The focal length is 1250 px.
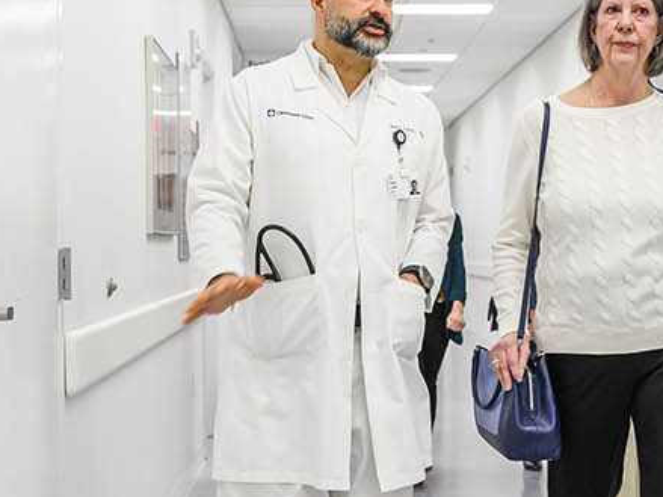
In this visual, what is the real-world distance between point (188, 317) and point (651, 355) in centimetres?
100

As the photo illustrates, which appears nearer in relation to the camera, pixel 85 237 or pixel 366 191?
pixel 366 191

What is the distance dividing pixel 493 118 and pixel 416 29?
3731 mm

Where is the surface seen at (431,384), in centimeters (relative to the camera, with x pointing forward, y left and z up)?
(633, -51, -70)

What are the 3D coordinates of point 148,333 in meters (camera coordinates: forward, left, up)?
(4.51, 0.65, -0.31)

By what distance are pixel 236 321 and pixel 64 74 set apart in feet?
3.22

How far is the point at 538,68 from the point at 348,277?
9164 millimetres

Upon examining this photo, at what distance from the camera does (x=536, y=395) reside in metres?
2.67

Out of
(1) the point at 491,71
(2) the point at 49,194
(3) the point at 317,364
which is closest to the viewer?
(3) the point at 317,364

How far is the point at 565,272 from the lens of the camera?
2.67m

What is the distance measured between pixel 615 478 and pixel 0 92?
151cm

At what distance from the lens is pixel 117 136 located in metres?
4.13

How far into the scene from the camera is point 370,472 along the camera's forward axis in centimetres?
250

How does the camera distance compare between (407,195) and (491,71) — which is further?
(491,71)

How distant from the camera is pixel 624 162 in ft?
8.75

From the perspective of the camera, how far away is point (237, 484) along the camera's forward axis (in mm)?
2534

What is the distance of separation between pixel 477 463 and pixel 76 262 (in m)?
3.86

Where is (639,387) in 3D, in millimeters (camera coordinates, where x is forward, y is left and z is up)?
(2594, -654, -294)

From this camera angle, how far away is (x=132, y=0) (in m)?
4.59

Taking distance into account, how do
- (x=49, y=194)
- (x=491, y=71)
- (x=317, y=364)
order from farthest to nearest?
(x=491, y=71), (x=49, y=194), (x=317, y=364)

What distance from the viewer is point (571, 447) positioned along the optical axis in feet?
8.75

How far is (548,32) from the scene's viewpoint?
1052 cm
